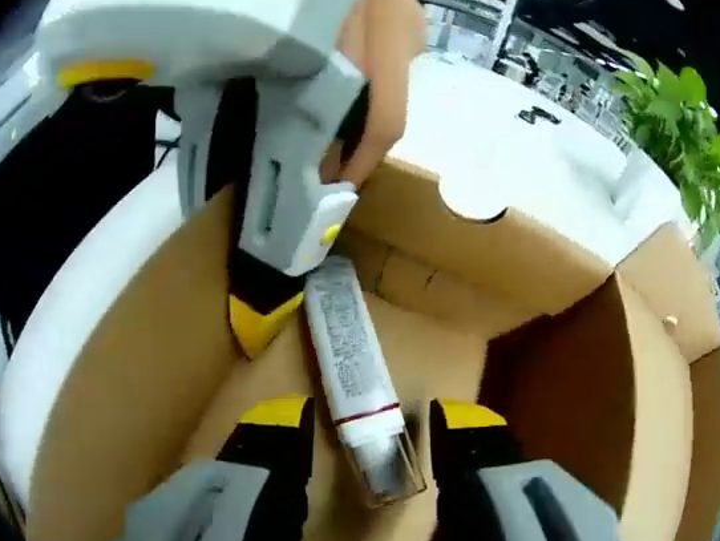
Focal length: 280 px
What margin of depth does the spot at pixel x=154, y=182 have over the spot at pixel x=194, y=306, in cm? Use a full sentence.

The offset in depth of the spot at pixel x=154, y=182 relative to the spot at pixel x=194, y=306 is 13.0 centimeters.

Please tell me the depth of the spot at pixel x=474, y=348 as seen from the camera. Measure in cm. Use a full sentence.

The spot at pixel x=474, y=348 appears at a camera distance of 15.7 centimeters.

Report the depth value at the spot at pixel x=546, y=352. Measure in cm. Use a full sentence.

In camera coordinates, the spot at pixel x=546, y=352 has a depth of 11.7 centimeters.

